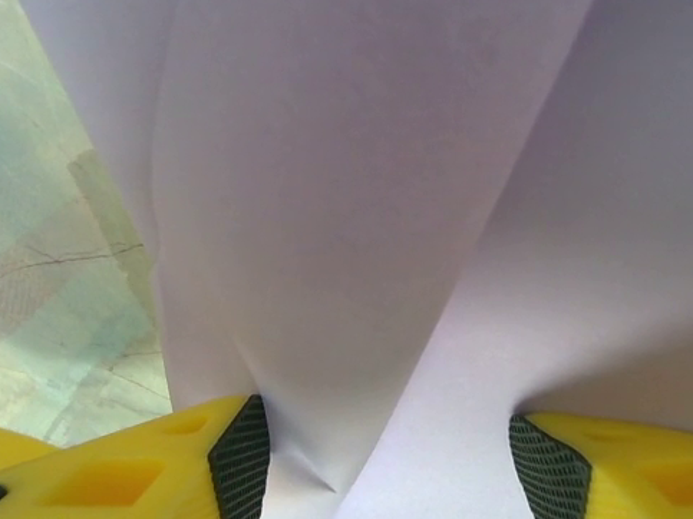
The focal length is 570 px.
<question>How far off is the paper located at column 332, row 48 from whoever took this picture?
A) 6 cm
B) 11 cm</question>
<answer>A) 6 cm</answer>
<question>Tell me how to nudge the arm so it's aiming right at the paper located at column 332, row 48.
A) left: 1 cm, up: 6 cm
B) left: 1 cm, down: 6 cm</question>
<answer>A) left: 1 cm, up: 6 cm</answer>
